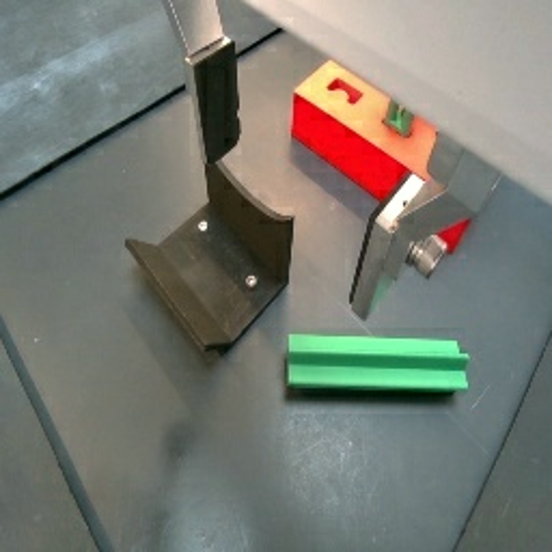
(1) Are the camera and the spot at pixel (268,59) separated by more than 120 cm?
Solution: Nope
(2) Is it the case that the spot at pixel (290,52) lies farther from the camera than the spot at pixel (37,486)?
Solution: Yep
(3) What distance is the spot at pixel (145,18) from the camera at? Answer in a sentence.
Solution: The estimated depth of the spot at pixel (145,18) from the camera is 46.3 cm.
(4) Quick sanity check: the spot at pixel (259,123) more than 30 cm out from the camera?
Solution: Yep
